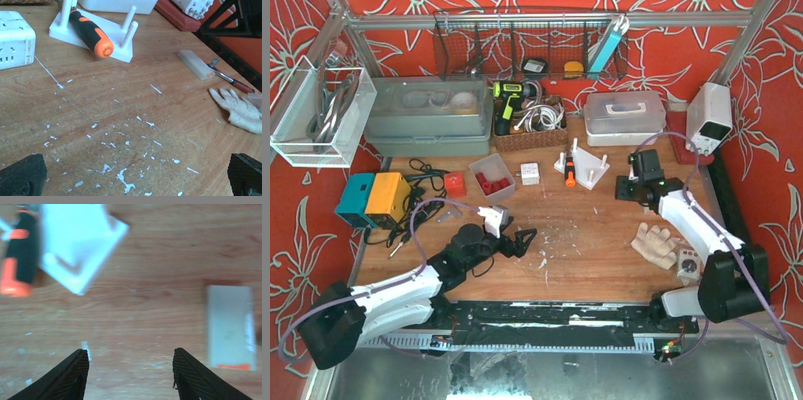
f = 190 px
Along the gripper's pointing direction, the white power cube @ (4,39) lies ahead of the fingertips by 0.154 m.
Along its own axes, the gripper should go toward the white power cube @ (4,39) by 0.155 m left and 0.036 m up.
